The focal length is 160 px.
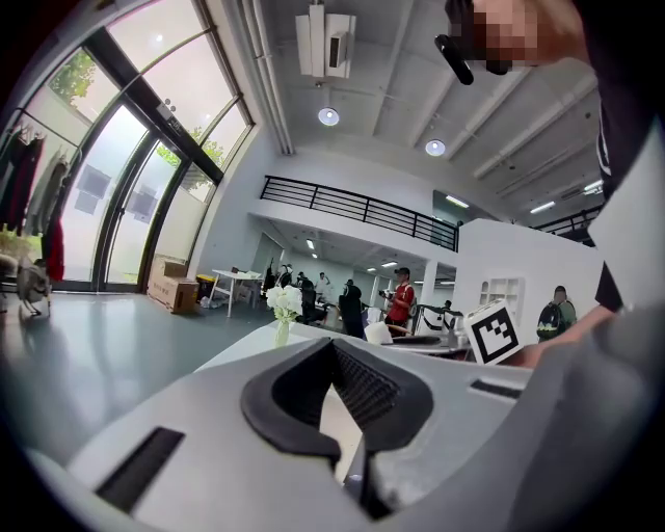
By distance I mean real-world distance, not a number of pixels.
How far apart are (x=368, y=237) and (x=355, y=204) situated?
111.0 cm

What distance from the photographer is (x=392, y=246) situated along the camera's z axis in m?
4.035

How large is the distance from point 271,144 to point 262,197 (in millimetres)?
1605

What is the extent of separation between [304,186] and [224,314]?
3894 mm

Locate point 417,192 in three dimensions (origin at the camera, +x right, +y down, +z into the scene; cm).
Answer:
(275.9, -229.4, 444.8)

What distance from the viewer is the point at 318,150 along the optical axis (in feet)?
14.539

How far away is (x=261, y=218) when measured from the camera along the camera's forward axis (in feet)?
15.393

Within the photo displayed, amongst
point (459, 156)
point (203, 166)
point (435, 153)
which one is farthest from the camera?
point (459, 156)

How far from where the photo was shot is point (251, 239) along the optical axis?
4.503 m

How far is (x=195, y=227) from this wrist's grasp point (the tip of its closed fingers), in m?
3.814

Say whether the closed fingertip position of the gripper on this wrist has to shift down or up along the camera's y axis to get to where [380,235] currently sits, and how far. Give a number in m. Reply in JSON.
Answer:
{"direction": "up", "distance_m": 0.812}

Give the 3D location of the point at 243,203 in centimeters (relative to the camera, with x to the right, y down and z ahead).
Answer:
(-225.9, -155.6, 357.3)

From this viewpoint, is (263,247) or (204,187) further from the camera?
(263,247)

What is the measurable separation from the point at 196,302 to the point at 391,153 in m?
6.813

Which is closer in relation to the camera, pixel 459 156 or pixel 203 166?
pixel 203 166

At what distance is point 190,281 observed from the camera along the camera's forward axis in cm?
224.1

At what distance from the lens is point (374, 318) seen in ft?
7.762

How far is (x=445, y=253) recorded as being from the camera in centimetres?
407.1

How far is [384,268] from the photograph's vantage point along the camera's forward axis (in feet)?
20.307

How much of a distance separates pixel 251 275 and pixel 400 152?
19.500ft

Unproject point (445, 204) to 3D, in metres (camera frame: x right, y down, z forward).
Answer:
(4.618, -2.424, 5.342)

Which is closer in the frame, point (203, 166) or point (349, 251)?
point (203, 166)

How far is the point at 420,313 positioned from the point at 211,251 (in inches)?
197.84

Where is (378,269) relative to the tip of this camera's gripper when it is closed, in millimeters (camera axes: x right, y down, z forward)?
(1922, 196, 6162)

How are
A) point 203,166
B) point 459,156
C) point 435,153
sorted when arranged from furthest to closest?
point 459,156
point 435,153
point 203,166

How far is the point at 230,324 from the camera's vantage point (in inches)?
91.19

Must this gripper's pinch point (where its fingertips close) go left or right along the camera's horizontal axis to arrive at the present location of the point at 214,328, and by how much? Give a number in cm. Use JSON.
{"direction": "left", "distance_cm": 177.6}
